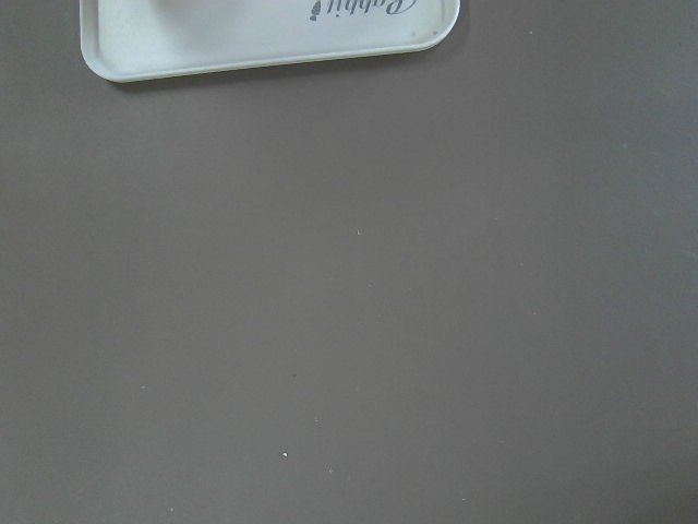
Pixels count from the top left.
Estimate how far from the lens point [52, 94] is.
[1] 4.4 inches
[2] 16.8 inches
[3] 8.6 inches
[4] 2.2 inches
2
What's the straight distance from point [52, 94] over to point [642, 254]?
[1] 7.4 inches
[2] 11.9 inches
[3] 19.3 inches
3
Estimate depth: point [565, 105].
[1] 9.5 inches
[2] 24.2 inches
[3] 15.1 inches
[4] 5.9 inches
3
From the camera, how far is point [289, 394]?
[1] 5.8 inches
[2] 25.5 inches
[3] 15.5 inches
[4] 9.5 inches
3
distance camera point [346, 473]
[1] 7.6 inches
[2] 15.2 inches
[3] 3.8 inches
2
